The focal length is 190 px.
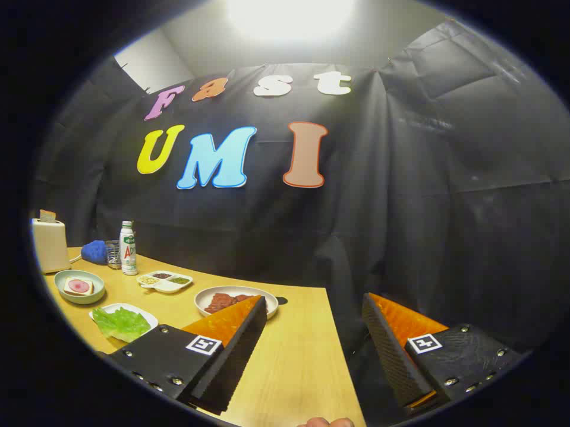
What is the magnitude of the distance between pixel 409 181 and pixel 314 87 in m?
0.563

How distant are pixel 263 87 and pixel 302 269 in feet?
2.847

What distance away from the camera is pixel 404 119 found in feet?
1.758

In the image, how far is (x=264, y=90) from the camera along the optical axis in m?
0.684

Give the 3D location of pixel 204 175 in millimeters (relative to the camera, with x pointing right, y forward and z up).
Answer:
(-311, 686, 165)

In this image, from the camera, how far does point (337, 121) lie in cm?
61.2

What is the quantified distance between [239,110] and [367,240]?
0.769 meters

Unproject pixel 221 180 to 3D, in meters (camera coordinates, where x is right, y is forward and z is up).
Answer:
(-0.230, 0.670, 0.137)

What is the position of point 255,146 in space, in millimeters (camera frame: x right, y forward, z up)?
(-113, 667, 275)

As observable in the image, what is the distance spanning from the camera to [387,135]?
56.4 centimetres

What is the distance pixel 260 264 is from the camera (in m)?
0.609

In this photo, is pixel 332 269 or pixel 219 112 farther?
pixel 219 112

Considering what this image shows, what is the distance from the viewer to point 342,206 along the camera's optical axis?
2.020 feet

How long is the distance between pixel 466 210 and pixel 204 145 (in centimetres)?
103.7

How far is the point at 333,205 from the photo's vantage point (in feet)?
2.040

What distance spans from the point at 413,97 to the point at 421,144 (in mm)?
225

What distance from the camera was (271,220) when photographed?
0.626 m

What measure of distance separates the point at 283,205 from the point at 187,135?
59.2 cm

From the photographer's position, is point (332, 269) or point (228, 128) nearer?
point (332, 269)

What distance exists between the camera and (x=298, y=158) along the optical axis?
0.638 meters
